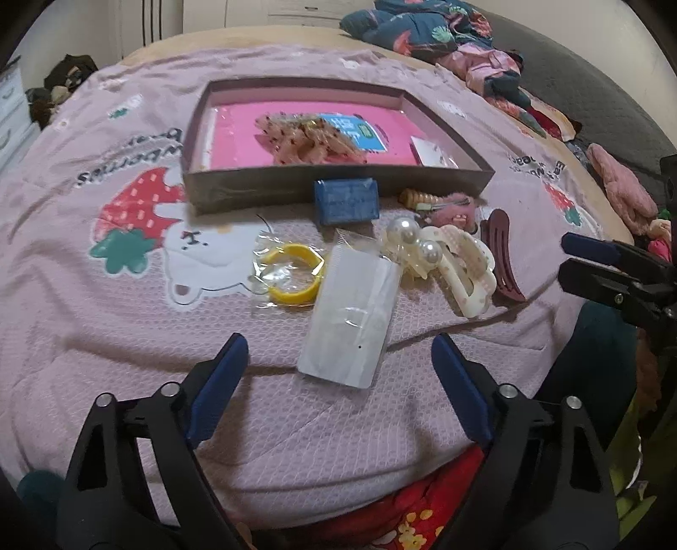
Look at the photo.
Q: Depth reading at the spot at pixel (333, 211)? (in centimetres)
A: 17.1 cm.
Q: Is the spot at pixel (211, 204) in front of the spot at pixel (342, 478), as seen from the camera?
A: Nope.
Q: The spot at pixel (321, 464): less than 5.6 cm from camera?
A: Nope.
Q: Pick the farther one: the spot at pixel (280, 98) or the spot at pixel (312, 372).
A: The spot at pixel (280, 98).
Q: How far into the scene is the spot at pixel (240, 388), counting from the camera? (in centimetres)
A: 11.8 cm.
